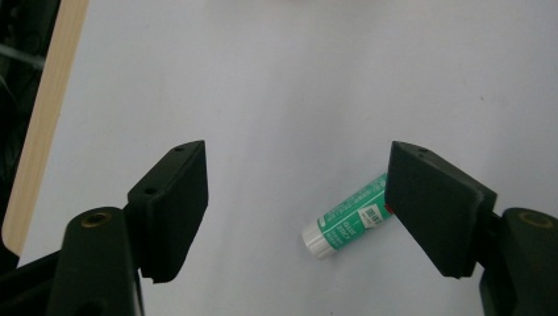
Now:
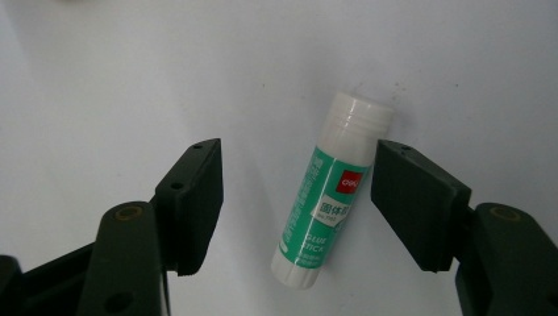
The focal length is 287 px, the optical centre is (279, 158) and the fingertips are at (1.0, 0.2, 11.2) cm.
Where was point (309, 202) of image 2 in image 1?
[360, 203]
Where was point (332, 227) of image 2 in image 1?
[365, 226]
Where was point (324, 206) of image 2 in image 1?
[370, 210]
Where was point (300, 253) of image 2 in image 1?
[331, 229]
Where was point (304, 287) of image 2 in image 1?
[318, 257]
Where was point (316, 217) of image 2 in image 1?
[360, 214]
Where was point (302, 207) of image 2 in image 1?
[353, 204]
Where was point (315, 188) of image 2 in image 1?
[368, 196]
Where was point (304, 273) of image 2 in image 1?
[326, 246]
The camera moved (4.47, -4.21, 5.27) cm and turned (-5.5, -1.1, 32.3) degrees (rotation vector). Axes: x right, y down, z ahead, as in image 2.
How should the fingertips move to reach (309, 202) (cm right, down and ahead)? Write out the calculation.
Same point in image 1: (360, 203)
Lens distortion: small
Without the rotation = (360, 203) rotated by (5.5, 1.1, -32.3) degrees = (370, 125)
Parallax in y = 125 − 202 = -77 px
Pixels from centre = 125 − 158 = -33 px
Depth = (focal length × move down − pixels from centre × move ahead) / parallax = (287 × (-4.21) − (-33) × 5.27) / (-77) = (-1208.27 − (-173.91)) / (-77) = -1034.36 / (-77) = 13.4 cm
Right of the camera = (x − centre x) × depth / focal length = (309 − 279) × 13.4 / 287 = 1.4 cm
Down from the camera = (y − centre y) × depth / focal length = (202 − 158) × 13.4 / 287 = 2.1 cm
Offset = (right, down, depth) − fingertips = (1.4, 2.1, 13.4) − (1.0, 0.2, 11.2) = (0.4, 1.9, 2.2) cm
Is that point where the fingertips would close? no
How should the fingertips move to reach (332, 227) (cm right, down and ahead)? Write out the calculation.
Same point in image 1: (365, 226)
Lens distortion: small
Without the rotation = (365, 226) rotated by (5.5, 1.1, -32.3) degrees = (385, 142)
Parallax in y = 142 − 227 = -85 px
Pixels from centre = 142 − 158 = -16 px
Depth = (focal length × move down − pixels from centre × move ahead) / parallax = (287 × (-4.21) − (-16) × 5.27) / (-85) = (-1208.27 − (-84.32)) / (-85) = -1123.95 / (-85) = 13.2 cm
Right of the camera = (x − centre x) × depth / focal length = (332 − 279) × 13.2 / 287 = 2.4 cm
Down from the camera = (y − centre y) × depth / focal length = (227 − 158) × 13.2 / 287 = 3.2 cm
Offset = (right, down, depth) − fingertips = (2.4, 3.2, 13.2) − (1.0, 0.2, 11.2) = (1.4, 3.0, 2.0) cm
Is that point where the fingertips would close? no
